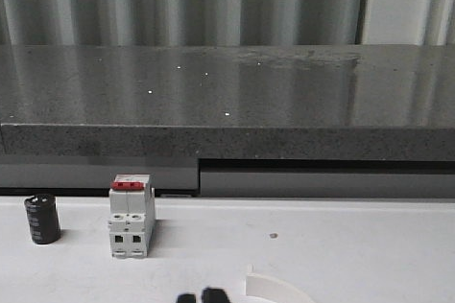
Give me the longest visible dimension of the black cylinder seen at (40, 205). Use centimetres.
Roughly 5cm

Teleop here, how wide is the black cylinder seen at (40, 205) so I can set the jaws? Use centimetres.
Roughly 3cm

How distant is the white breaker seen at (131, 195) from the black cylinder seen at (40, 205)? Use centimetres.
Roughly 10cm

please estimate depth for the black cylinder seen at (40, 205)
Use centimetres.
Roughly 48cm

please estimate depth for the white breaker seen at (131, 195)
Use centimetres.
Roughly 46cm

